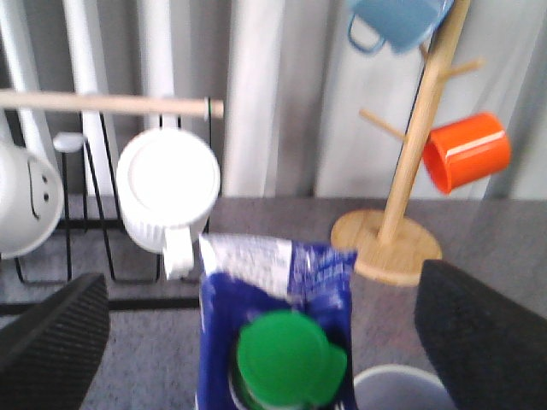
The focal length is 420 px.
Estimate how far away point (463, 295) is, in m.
0.082
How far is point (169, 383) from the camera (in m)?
0.326
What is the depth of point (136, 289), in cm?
39.8
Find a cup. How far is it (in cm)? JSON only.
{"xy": [167, 175], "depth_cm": 31.2}
